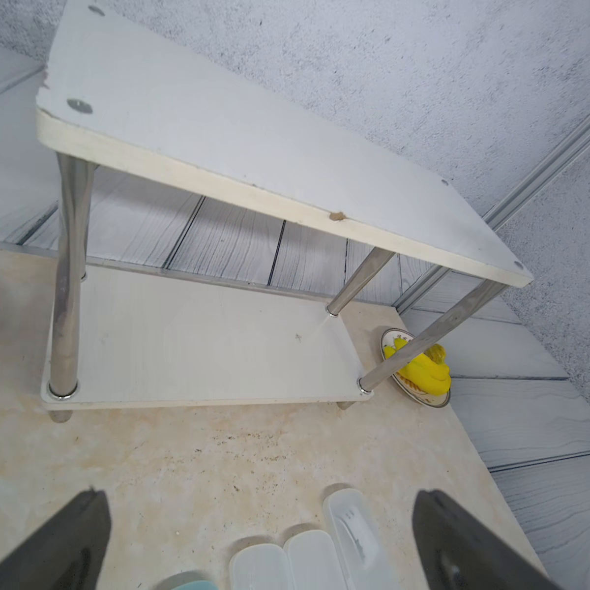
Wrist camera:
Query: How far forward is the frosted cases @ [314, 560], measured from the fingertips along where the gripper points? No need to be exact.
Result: 7 inches.
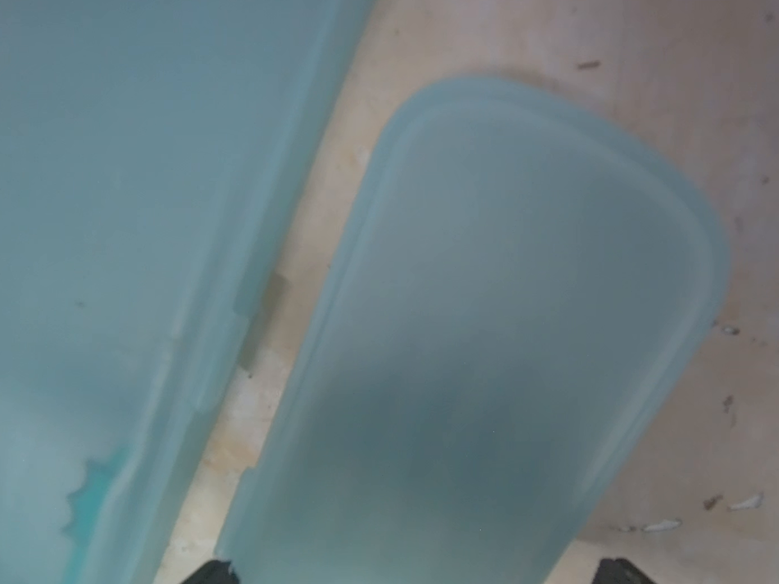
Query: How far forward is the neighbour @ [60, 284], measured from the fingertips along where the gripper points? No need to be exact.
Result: 1 inch.
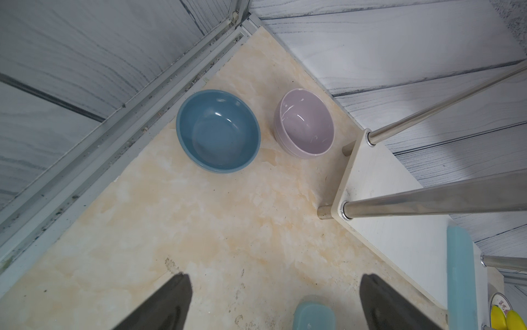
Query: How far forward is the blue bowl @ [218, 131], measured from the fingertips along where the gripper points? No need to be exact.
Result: 9 inches.
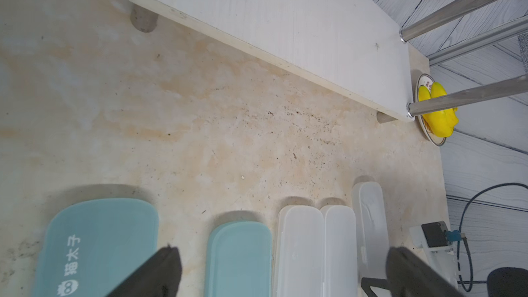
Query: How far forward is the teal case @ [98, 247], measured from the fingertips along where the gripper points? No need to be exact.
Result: 2 inches.
